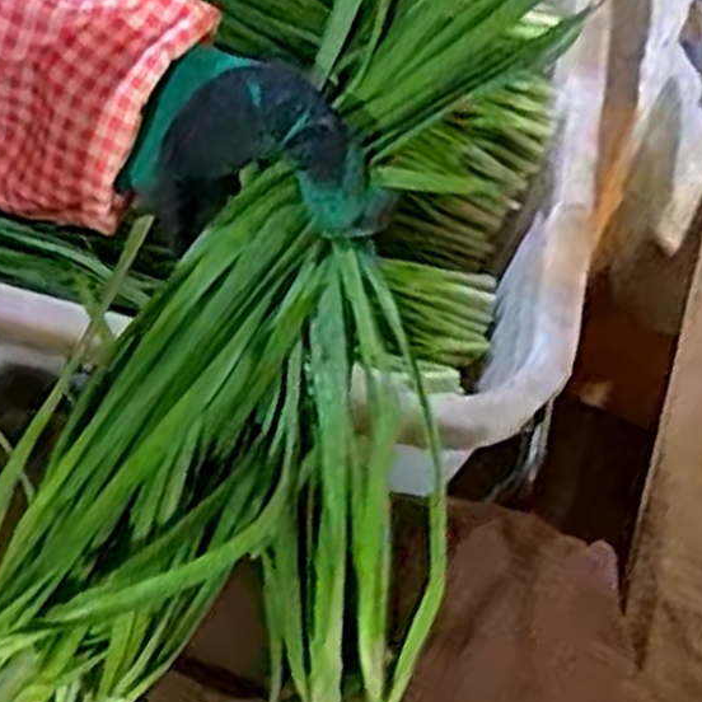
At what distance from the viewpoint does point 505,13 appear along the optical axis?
0.446 meters

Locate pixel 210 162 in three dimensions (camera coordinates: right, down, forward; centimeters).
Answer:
(-5.8, -7.7, 41.8)

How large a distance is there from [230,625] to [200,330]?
0.109m

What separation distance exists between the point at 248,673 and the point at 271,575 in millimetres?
38

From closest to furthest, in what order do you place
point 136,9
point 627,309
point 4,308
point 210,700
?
point 210,700 → point 136,9 → point 4,308 → point 627,309

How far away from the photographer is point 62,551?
32.5 centimetres

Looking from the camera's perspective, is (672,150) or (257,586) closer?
(257,586)

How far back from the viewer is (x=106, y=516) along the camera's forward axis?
0.332 m

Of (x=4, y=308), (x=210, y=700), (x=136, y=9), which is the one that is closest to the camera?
(x=210, y=700)

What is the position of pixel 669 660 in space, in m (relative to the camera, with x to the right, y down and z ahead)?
(0.143, 0.141, 0.473)

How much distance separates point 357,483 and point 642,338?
575mm

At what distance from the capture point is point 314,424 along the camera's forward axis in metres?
0.369

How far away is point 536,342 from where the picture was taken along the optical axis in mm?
585

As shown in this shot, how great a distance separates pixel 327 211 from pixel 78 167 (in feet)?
0.333

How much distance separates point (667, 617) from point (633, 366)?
444 mm

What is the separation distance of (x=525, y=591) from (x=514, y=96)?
16.78 inches

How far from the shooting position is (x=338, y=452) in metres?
0.363

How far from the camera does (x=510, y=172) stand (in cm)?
71.6

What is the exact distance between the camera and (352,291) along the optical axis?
0.394 metres

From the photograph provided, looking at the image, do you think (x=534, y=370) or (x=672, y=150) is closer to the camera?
(x=534, y=370)

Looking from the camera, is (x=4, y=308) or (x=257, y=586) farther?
(x=4, y=308)

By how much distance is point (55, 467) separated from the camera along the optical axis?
351mm

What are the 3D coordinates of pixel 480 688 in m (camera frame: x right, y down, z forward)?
(0.045, 0.119, 0.359)
